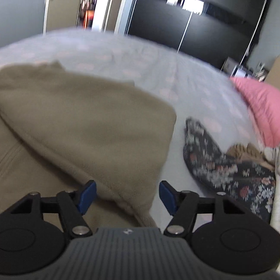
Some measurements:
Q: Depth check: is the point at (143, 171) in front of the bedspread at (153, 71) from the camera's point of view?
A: Yes.
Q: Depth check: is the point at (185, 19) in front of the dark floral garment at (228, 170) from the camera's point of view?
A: No.
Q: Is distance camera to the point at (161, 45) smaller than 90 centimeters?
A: No.
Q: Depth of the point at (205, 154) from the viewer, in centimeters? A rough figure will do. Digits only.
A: 36
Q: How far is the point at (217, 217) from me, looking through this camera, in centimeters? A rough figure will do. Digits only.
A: 6
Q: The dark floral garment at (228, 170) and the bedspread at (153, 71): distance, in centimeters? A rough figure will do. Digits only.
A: 53
